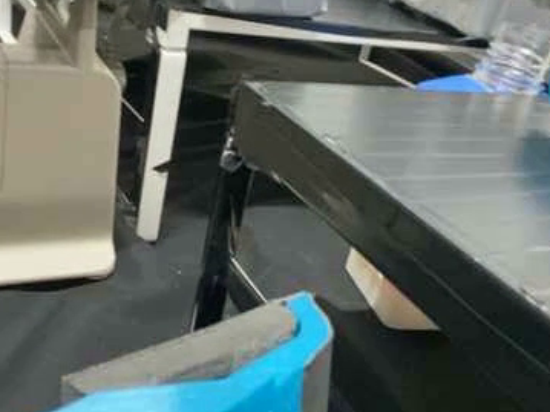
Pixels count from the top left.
> Could you estimate how far the point at (492, 176) is from the camera?
23.9 centimeters
> Could you estimate how far the point at (22, 353) is from the camera?
33.5 centimeters
> Could you estimate how far the point at (95, 256) is from the camera?
40.2 centimeters
> Could you estimate how far the point at (207, 107) is from the camera?
68.6 centimeters
> Could you estimate how far the point at (160, 22) is from the camera?
39.9 centimeters
> Could you estimate how far the point at (180, 164) is from the camera?
55.9 centimeters
> I'd like the distance from the camera to the point at (363, 58).
83.7 centimeters
> Using depth, how far is the point at (95, 256) from the point at (180, 164)?
17.3 centimeters
